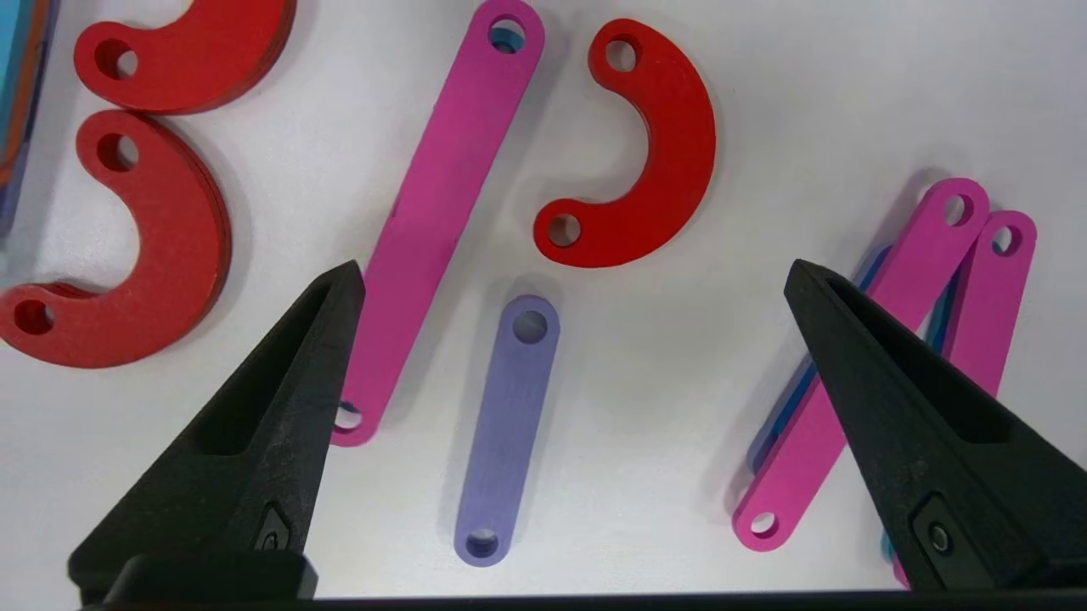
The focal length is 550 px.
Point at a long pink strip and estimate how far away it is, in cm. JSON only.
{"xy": [437, 213], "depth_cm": 14.7}
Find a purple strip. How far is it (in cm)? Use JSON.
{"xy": [507, 428], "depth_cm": 16.5}
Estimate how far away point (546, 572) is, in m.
0.182
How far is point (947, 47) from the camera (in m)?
0.165
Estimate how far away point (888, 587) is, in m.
0.198
